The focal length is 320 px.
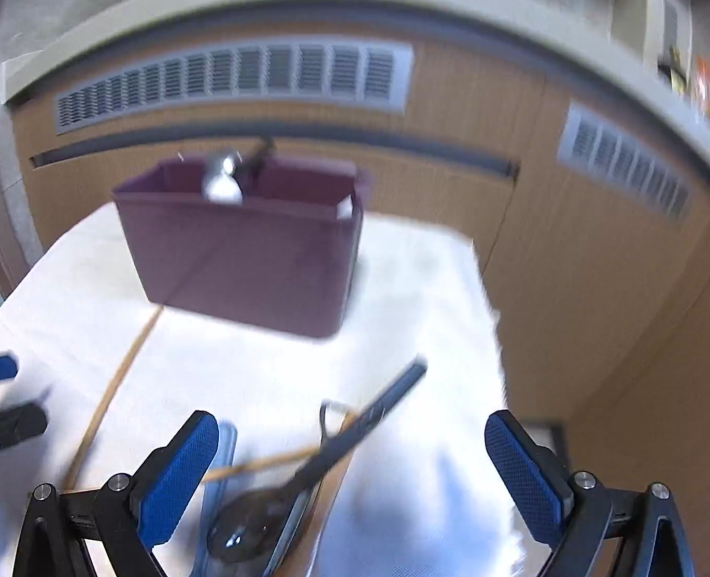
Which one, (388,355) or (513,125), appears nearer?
(388,355)

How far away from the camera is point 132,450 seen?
0.140 metres

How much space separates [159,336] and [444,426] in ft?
0.711

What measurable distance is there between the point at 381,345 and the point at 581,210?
345mm

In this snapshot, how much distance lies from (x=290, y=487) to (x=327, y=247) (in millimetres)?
133

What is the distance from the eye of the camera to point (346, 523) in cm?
13.0

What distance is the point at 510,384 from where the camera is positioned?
1.884 feet

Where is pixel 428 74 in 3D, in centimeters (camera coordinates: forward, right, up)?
(28.7, 8.0, 23.7)

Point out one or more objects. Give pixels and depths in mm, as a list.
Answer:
- dark ladle [302, 481]: 144 mm
- metal spoon [221, 174]: 225 mm
- purple utensil box [250, 257]: 189 mm
- blue handle [219, 485]: 137 mm

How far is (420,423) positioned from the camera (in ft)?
0.585

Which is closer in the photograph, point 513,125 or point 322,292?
point 322,292

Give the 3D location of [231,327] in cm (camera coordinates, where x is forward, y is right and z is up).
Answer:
(23.1, -9.5, -2.9)

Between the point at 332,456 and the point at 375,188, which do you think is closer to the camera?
the point at 332,456

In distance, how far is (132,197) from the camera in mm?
171

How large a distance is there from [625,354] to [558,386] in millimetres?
172

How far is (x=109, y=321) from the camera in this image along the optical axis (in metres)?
0.216

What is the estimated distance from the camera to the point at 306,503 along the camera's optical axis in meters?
0.135

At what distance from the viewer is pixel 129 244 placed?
0.199 meters
